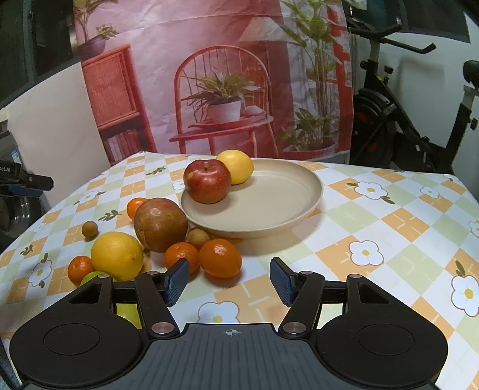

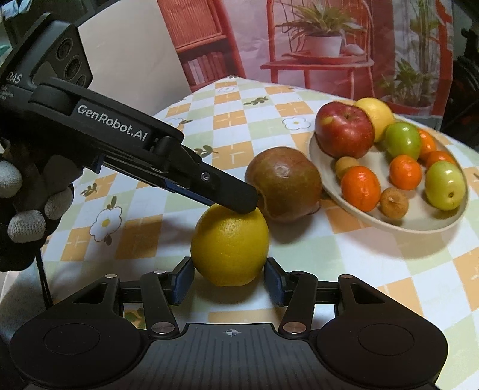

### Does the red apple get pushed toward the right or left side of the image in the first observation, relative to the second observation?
Left

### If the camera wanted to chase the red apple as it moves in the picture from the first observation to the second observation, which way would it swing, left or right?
Right

